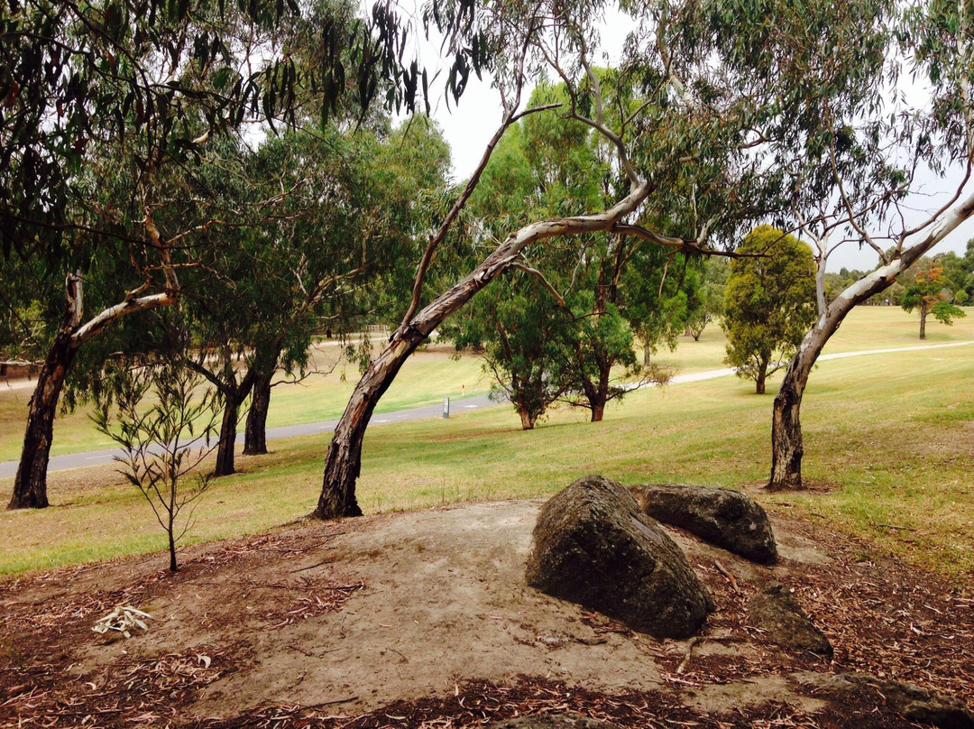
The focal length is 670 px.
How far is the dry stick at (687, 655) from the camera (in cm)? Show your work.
Edges: (699, 636), (675, 674)
Actual size ~ 25.5 cm
Size in the image = sqrt((699 - 675)**2 + (674 - 636)**2) = 45 px
Depth = focal length * actual size / size in the image = 670 * 25.5 / 45 = 379.7 cm
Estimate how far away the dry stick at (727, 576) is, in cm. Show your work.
Edges: (714, 560), (739, 592)
Actual size ~ 30.4 cm
Size in the image = sqrt((739 - 714)**2 + (592 - 560)**2) = 41 px
Depth = focal length * actual size / size in the image = 670 * 30.4 / 41 = 496.8 cm
